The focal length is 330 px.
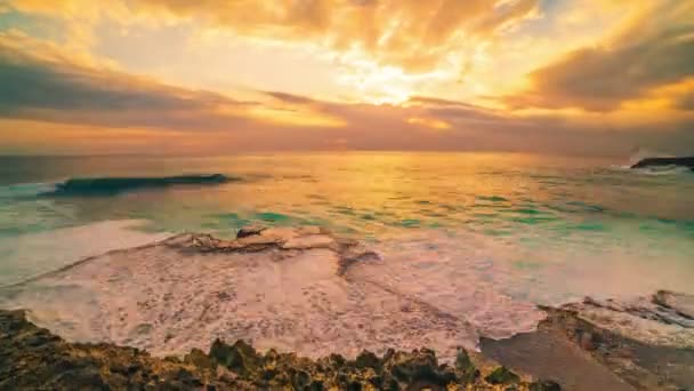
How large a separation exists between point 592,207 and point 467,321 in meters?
20.6

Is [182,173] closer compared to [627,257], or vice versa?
[627,257]

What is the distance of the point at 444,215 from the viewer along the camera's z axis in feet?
59.1

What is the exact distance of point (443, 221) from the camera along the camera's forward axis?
16.5m

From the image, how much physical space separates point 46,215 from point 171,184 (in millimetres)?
15421

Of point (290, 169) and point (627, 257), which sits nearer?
point (627, 257)

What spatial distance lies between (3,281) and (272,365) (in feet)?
25.8

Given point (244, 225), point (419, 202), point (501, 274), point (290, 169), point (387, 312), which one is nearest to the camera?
point (387, 312)

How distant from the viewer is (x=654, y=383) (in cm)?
441

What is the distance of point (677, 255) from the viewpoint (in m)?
11.6

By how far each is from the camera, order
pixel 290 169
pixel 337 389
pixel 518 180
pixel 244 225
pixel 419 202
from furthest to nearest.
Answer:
pixel 290 169
pixel 518 180
pixel 419 202
pixel 244 225
pixel 337 389

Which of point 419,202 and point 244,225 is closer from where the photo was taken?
point 244,225

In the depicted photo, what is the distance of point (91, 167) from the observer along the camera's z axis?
59375 mm

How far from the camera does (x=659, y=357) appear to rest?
5.04 meters

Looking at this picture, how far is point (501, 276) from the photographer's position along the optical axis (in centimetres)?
884

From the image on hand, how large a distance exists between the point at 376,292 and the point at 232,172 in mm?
46387

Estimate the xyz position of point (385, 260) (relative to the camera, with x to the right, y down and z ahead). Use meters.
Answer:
(1.15, 1.93, 9.95)

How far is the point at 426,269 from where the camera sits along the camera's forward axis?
923cm

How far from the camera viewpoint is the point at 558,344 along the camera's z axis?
536 centimetres

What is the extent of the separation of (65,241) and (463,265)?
42.3 ft

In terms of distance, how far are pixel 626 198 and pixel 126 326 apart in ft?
110

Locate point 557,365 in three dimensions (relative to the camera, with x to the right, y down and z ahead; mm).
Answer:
(3038, 2445, 4789)

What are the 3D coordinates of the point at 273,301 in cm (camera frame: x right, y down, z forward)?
(-145, 208, 655)
